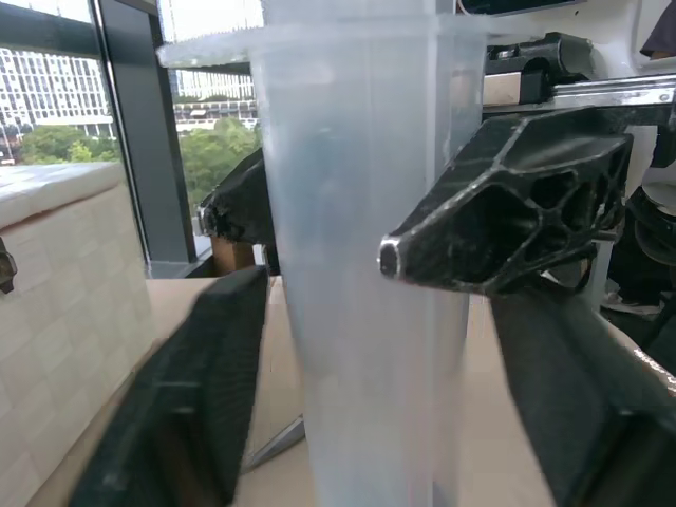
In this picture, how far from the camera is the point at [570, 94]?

94 millimeters

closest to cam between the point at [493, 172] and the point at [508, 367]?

the point at [493, 172]

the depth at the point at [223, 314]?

83 millimeters

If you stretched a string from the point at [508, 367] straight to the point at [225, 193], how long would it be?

72 millimeters

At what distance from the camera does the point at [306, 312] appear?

87 millimeters

